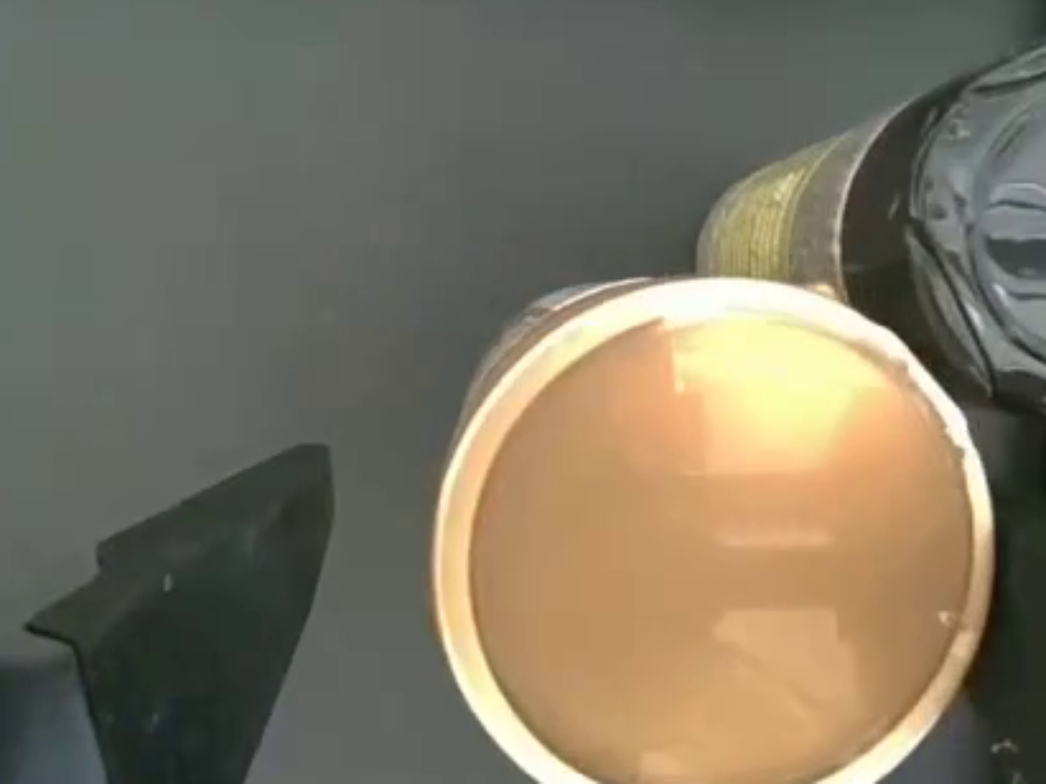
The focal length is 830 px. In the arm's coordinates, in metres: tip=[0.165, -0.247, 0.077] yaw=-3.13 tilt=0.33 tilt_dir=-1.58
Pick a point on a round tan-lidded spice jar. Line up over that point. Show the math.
Round tan-lidded spice jar: at (716, 525)
Going straight down, the gripper lands at: (624, 479)
Gap right in the image ≈ 0.006 m
Gap up in the image ≈ 0.001 m
Image right, in the arm's axes = (cos(yaw), sin(yaw)) = (cos(-3.13), sin(-3.13)) = (-1.000, -0.012)
Image up, in the arm's axes = (-sin(yaw), cos(yaw)) = (0.012, -1.000)
Move = gap right × image right + gap up × image up = 0.006 × (-1.000, -0.012) + 0.001 × (0.012, -1.000) = (-0.006, -0.001) m
New position = tip + move = (0.165, -0.247) + (-0.006, -0.001) = (0.159, -0.248) m
Distance to move = √((-0.006)² + (-0.001)²) = 0.006 m
Lined up before moving (within 0.02 m)? 0.006 < 0.02, so yes
